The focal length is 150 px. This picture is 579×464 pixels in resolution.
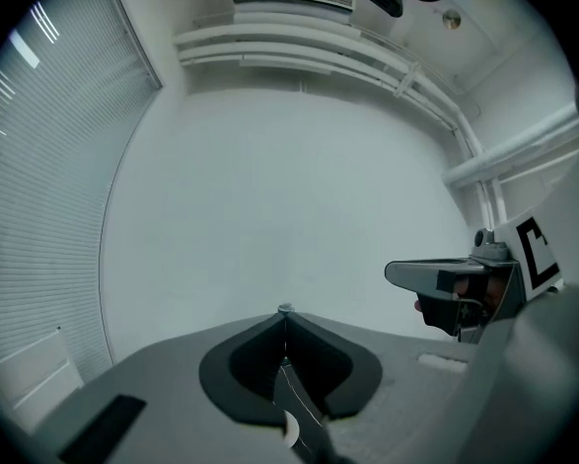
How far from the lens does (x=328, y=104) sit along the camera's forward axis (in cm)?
111.7

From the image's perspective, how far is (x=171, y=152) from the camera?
0.834 metres

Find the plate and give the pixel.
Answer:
(288, 429)

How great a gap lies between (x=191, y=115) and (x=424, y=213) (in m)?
2.176

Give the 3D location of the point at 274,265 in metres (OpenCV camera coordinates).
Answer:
(-0.083, 0.186, 0.820)

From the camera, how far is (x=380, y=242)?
95.2 cm

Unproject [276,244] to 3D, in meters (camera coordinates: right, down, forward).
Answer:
(-0.073, 0.070, 0.842)

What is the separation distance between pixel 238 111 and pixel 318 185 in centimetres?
90.1

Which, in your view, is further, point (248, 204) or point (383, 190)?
point (383, 190)

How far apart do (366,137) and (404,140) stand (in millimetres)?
553

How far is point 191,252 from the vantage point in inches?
29.14

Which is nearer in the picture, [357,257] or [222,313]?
[222,313]

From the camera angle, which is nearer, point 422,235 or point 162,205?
point 162,205

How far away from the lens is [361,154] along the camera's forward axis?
3.459 feet

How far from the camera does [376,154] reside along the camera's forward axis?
108.1cm

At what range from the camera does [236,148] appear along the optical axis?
915 millimetres

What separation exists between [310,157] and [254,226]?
2.019ft

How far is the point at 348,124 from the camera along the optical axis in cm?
109.8
